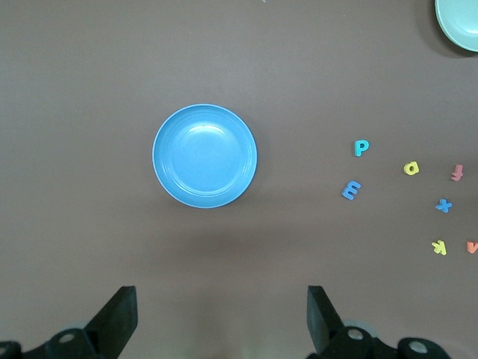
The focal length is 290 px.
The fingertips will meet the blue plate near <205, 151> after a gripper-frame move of 6 centimetres left, 9 centimetres up and 41 centimetres forward.
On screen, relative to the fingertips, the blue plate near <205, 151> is higher.
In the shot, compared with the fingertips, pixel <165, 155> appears higher.
